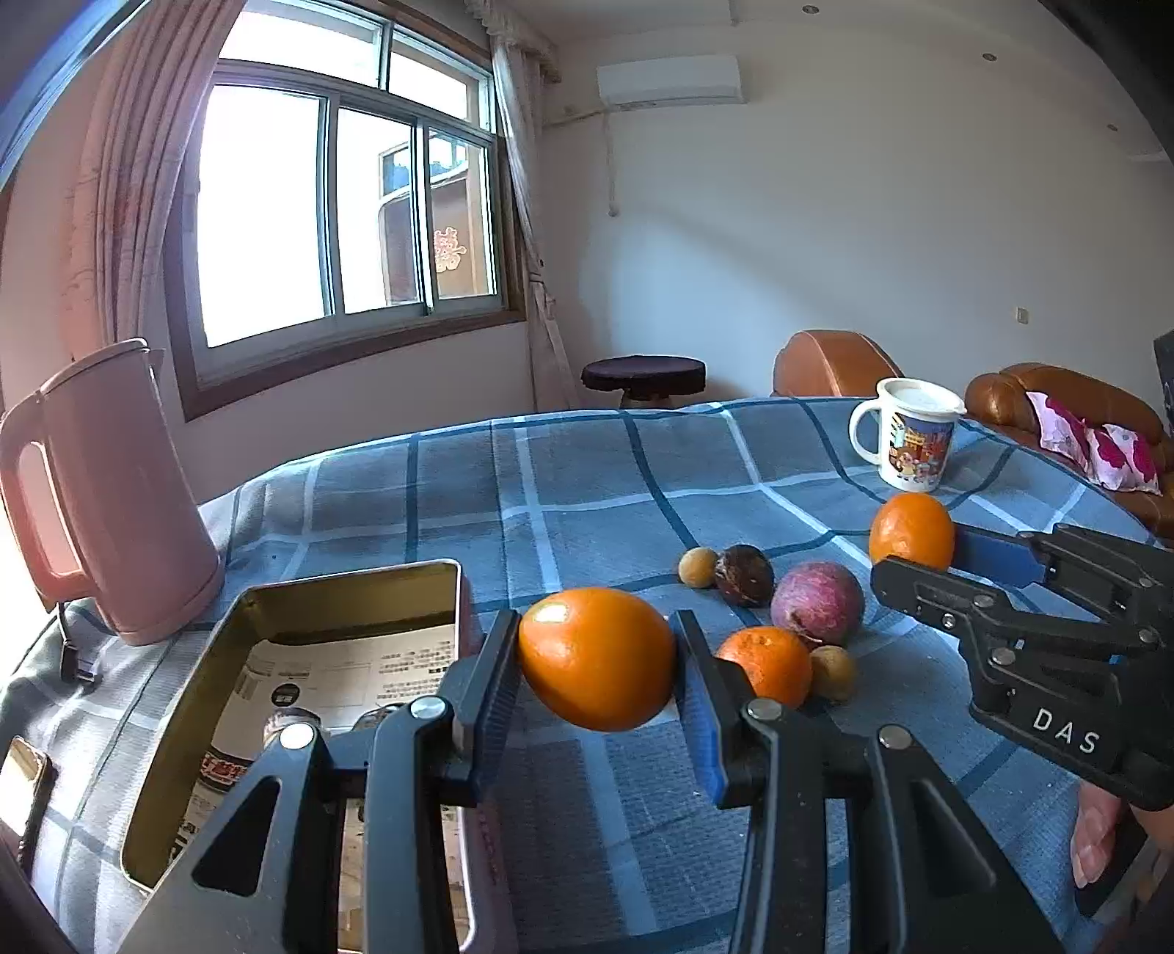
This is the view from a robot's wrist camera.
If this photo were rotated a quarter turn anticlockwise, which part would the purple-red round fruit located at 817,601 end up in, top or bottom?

Top.

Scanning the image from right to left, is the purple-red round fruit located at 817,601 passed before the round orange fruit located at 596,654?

Yes.

